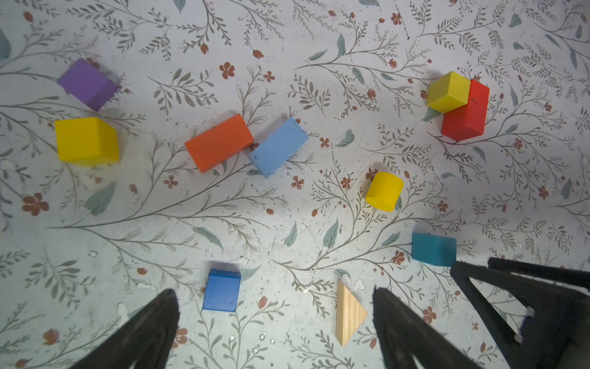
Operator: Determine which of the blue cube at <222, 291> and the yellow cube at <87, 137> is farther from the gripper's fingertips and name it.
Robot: yellow cube
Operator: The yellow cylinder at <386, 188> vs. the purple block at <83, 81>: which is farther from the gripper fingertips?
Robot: purple block
